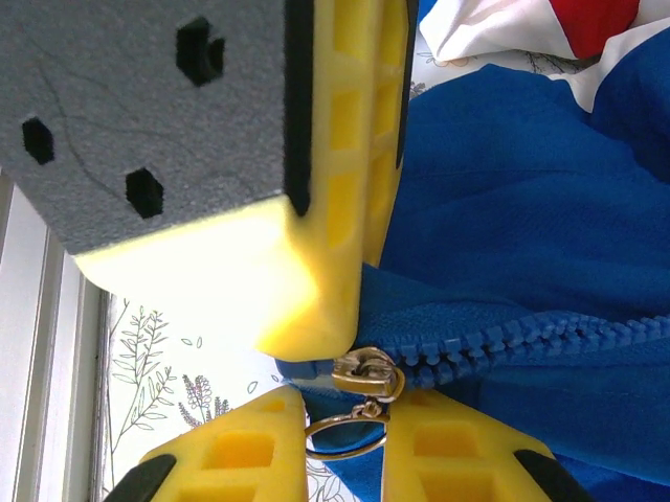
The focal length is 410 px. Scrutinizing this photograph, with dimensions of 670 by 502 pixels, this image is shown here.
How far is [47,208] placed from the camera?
5.1 centimetres

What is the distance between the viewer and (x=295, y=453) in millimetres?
64

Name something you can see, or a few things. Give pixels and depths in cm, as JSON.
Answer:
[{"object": "slider", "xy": [366, 374], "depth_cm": 7.6}]

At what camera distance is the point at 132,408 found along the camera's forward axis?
162 millimetres

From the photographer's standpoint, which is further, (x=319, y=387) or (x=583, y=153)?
(x=583, y=153)

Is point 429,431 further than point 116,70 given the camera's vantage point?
Yes

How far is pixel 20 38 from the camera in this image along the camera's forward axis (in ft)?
0.142

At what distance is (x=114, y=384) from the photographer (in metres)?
0.166

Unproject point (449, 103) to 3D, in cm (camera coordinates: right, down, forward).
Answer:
(5.2, -6.9, 18.9)

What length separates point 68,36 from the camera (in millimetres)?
41

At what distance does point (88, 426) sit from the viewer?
0.524 feet

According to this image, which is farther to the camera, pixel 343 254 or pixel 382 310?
pixel 382 310

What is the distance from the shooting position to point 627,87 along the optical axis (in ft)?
0.568

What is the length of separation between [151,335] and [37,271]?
2.62 inches

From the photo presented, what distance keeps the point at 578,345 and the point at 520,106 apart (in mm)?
126

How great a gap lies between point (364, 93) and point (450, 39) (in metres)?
0.206

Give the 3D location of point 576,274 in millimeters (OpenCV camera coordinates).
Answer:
(87, 9, 149)
